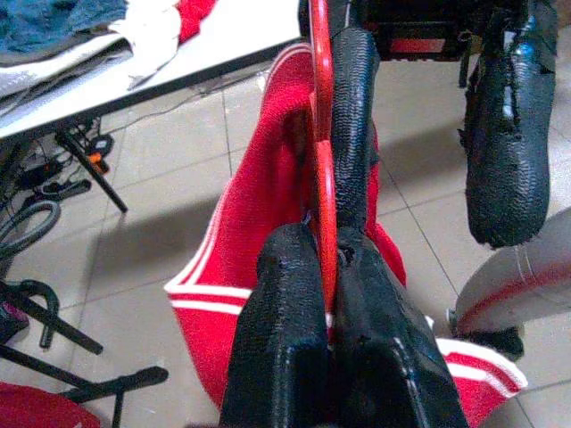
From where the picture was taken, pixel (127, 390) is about 97 cm away.
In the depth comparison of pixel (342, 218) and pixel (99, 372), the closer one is pixel (342, 218).
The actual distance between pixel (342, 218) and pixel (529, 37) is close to 7 cm.
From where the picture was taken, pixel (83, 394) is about 95 cm away.
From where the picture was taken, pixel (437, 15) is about 12 cm away.
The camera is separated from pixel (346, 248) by 8 cm.
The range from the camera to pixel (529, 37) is 10 cm.
